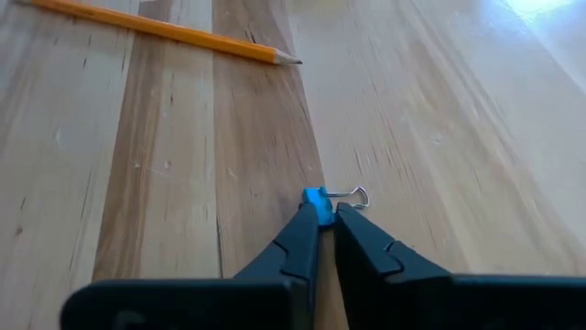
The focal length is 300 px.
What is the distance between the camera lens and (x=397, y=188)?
122 mm

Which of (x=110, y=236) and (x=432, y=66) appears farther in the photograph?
(x=432, y=66)

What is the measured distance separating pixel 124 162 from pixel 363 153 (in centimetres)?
10.4

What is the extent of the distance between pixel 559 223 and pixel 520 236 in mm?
18

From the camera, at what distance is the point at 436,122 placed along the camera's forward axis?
0.138 metres

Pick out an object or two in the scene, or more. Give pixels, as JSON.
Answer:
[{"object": "small blue binder clip", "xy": [315, 198]}]

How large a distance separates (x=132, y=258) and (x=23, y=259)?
4.0 cm

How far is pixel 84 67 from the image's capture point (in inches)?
6.12

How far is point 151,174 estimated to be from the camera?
125 mm

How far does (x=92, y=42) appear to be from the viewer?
0.165m

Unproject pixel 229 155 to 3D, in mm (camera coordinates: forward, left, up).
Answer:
(130, 30, 5)

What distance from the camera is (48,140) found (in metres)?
0.134

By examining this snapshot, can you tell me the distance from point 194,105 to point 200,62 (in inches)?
1.14

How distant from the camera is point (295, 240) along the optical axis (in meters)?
0.074

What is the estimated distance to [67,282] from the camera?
10.5cm

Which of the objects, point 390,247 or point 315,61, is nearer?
point 390,247

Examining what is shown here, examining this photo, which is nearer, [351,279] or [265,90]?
[351,279]

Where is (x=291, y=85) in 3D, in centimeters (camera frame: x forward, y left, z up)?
(14.9, 0.4, 4.0)
